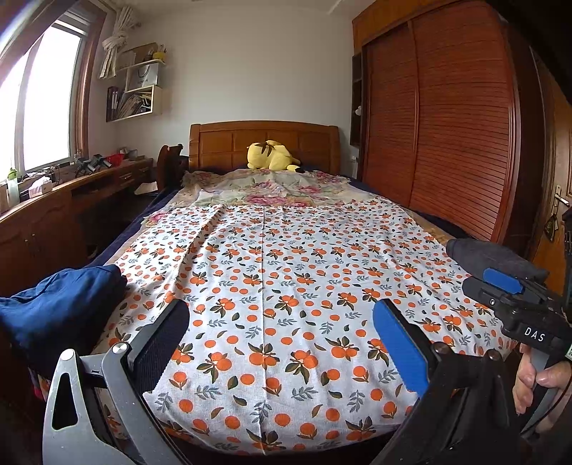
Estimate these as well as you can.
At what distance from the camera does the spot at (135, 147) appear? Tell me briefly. Somewhere near 68.3 in.
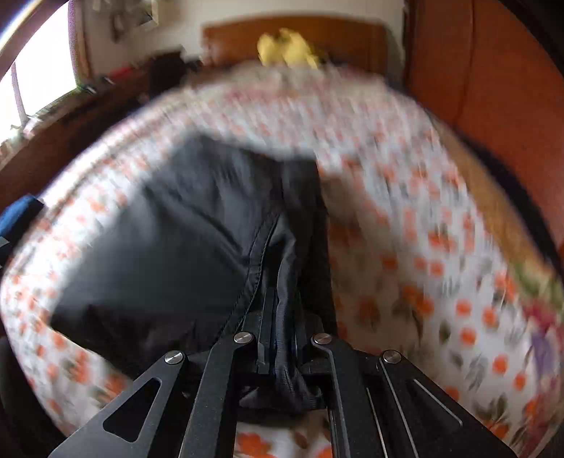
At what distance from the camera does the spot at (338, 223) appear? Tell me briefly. Somewhere near 12.3 in.
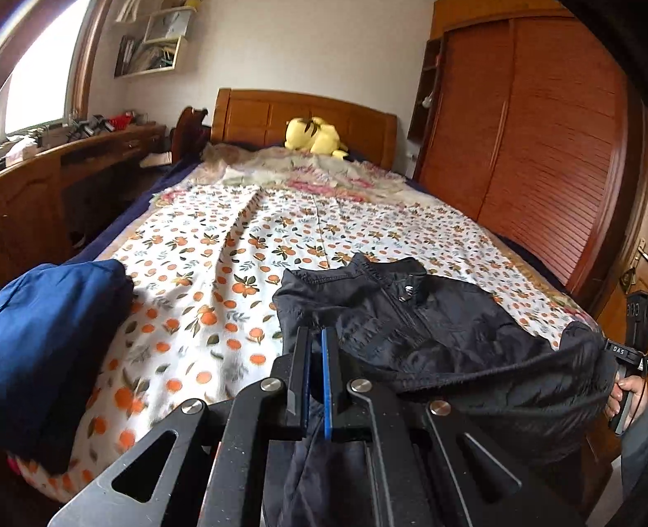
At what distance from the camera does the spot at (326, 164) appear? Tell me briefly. Somewhere near 57.8 in.
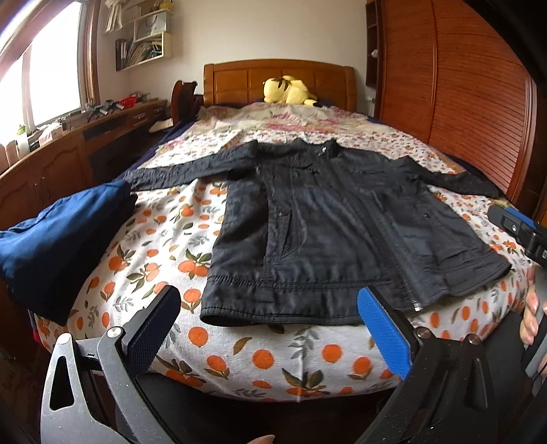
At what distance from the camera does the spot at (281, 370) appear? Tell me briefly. Somewhere near 6.4 in.
